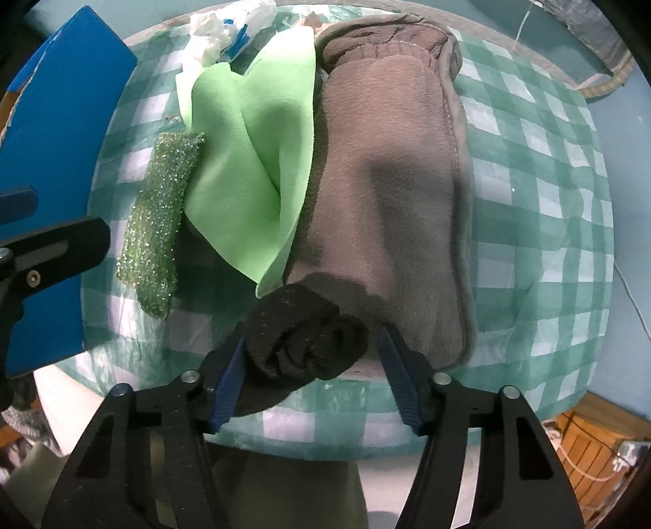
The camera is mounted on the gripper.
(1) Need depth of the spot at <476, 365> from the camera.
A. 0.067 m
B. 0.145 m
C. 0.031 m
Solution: B
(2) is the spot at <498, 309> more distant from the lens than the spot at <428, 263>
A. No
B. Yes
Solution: B
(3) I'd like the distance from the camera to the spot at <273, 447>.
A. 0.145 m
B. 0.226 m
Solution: A
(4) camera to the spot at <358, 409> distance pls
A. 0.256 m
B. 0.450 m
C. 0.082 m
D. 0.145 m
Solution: D
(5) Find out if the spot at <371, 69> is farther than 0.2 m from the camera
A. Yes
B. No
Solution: B
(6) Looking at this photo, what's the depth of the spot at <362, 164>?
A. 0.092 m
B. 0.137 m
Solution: A
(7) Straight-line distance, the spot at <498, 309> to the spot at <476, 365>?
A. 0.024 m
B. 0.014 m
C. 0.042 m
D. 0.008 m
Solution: C
